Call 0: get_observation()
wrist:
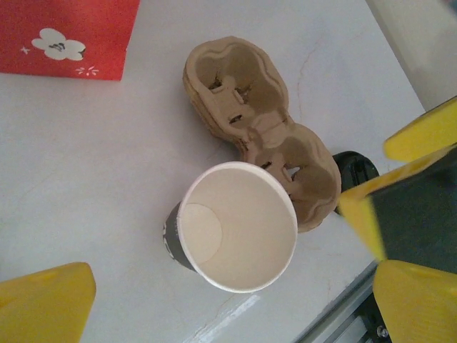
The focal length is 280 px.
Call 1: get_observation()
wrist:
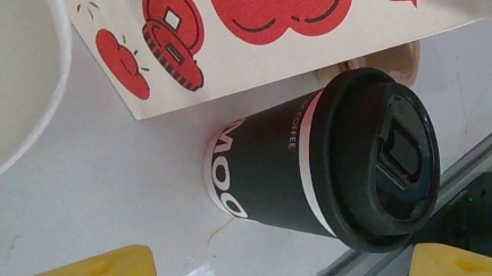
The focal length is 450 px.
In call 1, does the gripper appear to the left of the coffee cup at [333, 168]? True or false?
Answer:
True
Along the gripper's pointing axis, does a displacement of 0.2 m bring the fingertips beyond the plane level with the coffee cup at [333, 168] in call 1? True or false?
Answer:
True
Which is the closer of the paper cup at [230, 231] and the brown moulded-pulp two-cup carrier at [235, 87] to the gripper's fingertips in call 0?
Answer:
The paper cup
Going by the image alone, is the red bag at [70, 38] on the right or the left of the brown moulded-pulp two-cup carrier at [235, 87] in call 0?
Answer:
Left
